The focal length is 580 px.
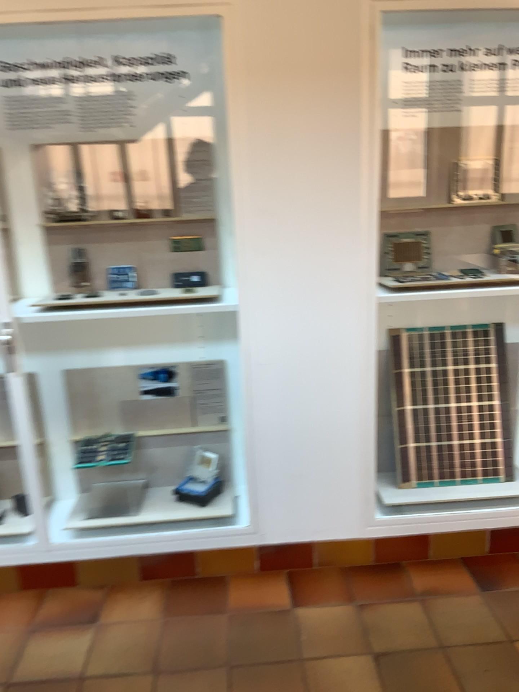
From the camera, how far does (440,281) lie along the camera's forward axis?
95.5 inches

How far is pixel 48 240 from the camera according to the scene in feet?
7.86

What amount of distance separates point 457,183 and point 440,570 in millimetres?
1612

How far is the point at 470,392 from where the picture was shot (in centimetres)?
263

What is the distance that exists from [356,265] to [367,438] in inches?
30.4

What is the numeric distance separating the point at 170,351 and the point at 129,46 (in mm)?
1228

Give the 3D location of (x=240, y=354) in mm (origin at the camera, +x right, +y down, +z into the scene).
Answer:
(-68, 60, 2230)

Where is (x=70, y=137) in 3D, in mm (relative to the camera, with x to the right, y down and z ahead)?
(-752, -802, 2322)

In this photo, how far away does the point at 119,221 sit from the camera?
238cm

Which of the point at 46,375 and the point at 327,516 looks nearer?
the point at 327,516

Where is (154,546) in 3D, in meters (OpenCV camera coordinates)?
(-0.43, 0.86, 2.39)

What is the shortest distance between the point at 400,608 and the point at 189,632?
80 centimetres

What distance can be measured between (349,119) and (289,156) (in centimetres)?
24

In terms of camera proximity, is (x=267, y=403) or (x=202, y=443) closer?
(x=267, y=403)

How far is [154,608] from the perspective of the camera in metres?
2.25

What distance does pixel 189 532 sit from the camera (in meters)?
2.40

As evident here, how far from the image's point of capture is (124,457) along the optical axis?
2.65 m

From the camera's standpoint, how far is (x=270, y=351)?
7.30 feet

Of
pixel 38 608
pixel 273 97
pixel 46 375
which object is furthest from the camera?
pixel 46 375

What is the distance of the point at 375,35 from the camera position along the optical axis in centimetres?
222

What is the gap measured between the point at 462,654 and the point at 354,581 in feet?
1.61

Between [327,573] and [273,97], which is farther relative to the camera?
[327,573]

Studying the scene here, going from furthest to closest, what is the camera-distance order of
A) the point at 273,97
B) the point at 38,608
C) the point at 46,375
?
the point at 46,375
the point at 38,608
the point at 273,97
